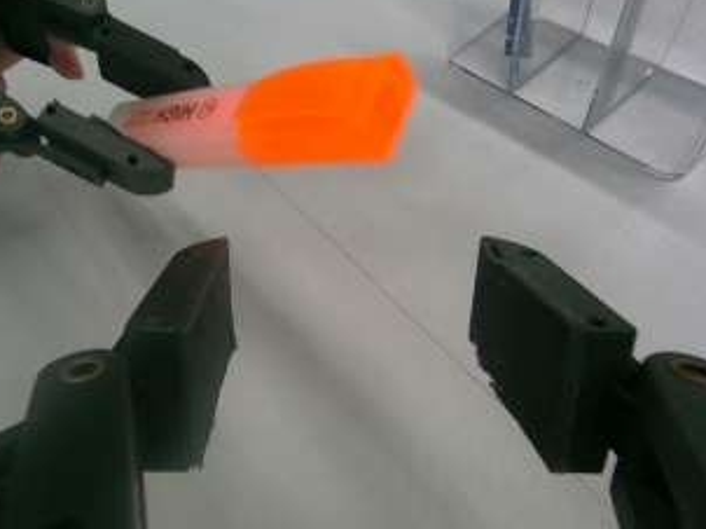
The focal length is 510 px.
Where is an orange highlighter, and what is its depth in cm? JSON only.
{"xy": [321, 113], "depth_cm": 11.2}
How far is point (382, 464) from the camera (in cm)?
17.4
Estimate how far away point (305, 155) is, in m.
0.122
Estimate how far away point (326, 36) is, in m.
0.301
